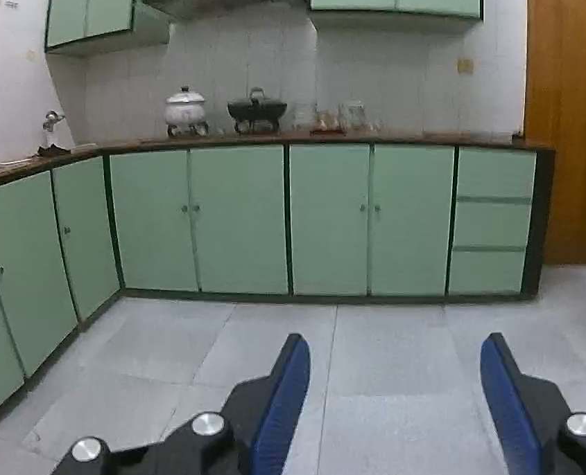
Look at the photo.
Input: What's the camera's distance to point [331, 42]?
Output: 2.185 m
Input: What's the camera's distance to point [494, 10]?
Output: 1.963 m
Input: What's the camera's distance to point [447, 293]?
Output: 1.914 m
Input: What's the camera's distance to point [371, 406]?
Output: 1.283 m
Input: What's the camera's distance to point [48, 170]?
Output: 1.574 m
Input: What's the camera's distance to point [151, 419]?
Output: 1.263 m
